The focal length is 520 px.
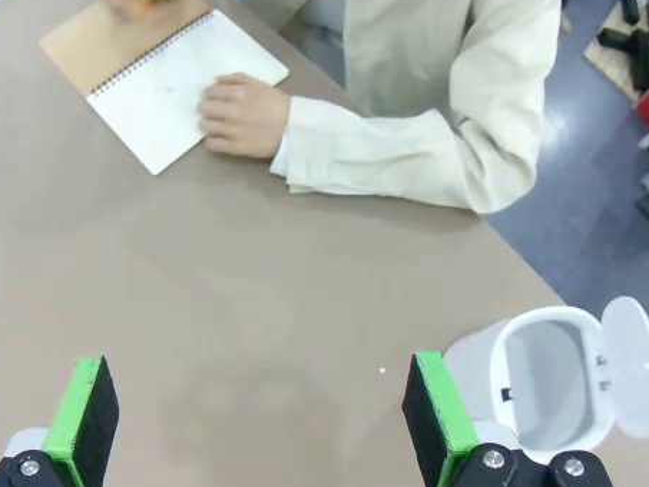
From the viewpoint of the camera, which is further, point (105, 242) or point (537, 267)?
point (537, 267)

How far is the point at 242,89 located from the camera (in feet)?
1.726

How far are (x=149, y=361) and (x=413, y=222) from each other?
0.320 metres

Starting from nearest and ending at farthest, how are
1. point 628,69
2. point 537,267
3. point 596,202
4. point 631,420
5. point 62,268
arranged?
point 631,420 < point 62,268 < point 537,267 < point 596,202 < point 628,69

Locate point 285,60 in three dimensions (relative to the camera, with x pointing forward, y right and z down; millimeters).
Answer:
(624, -47, -228)

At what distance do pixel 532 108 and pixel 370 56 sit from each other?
0.748ft

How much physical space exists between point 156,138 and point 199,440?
335 millimetres

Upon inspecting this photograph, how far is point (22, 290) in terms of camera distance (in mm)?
497

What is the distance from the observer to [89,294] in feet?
1.662

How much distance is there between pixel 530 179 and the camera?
0.555 meters

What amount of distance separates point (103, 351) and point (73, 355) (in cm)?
3.4

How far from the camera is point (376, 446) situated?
49.8 centimetres

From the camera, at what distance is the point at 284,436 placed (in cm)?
49.0

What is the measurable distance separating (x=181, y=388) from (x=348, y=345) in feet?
0.574

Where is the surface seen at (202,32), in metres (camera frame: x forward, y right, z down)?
(0.620, -0.155, -0.272)

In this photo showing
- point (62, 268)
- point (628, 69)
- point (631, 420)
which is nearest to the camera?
point (631, 420)

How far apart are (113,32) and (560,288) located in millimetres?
1472

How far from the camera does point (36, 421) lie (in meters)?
0.458

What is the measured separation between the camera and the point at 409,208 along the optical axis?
58.2 centimetres

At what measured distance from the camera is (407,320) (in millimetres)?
542

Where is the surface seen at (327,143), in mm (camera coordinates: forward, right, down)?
(533, 3, -103)

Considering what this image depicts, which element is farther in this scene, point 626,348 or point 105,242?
point 105,242

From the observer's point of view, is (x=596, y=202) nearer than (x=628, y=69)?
Yes
